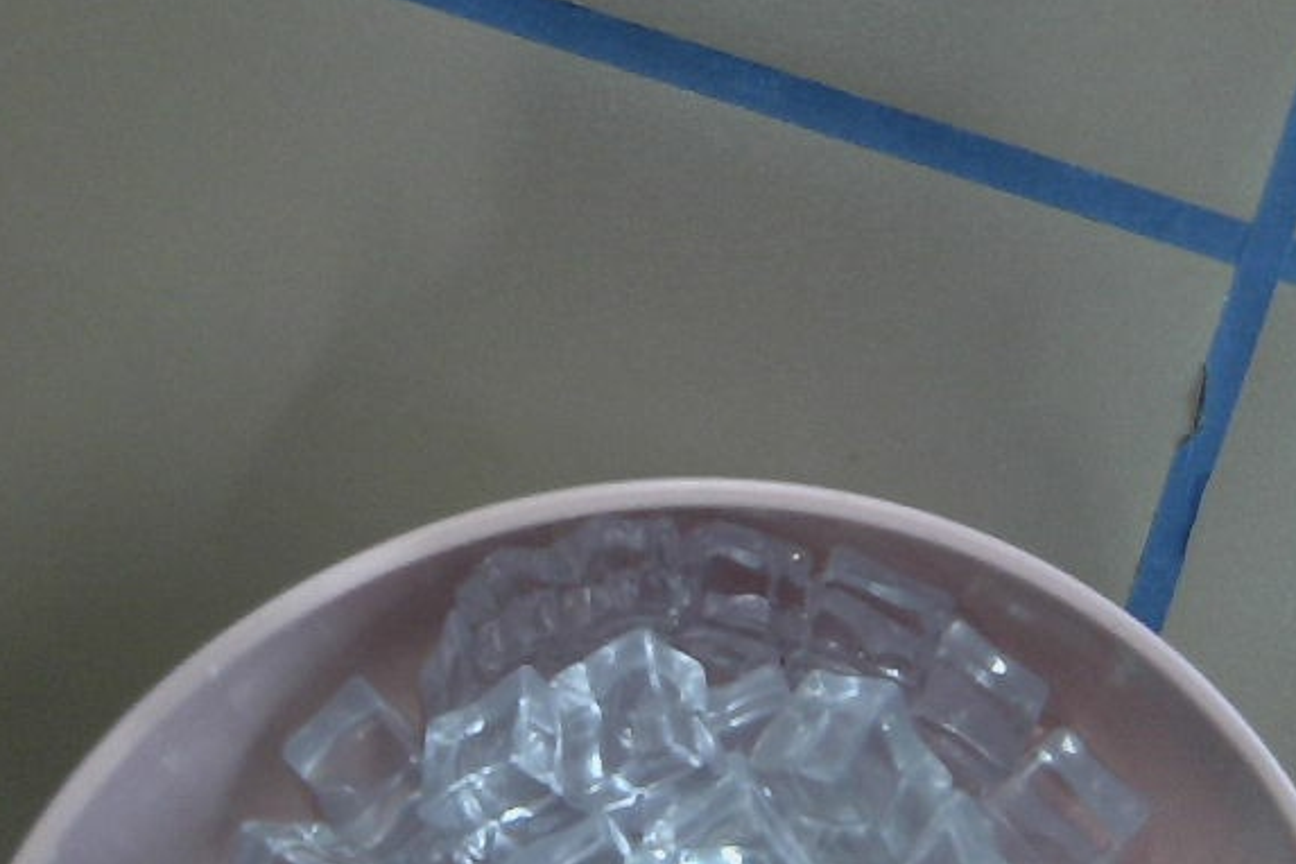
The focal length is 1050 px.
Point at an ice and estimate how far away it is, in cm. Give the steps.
Pixel: (980, 704)
Opposite edges: (926, 676), (1024, 749)
Apparent size = √((1024 − 926)² + (749 − 676)²) = 122 px
Real size ≈ 2.2 cm
Depth = focal length × real size ÷ apparent size = 1050 × 2.2 ÷ 122 = 18.9 cm
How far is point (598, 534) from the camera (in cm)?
18.1
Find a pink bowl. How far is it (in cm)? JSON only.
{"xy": [1231, 860], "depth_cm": 16.0}
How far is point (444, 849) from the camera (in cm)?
18.2
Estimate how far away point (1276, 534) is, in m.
0.241
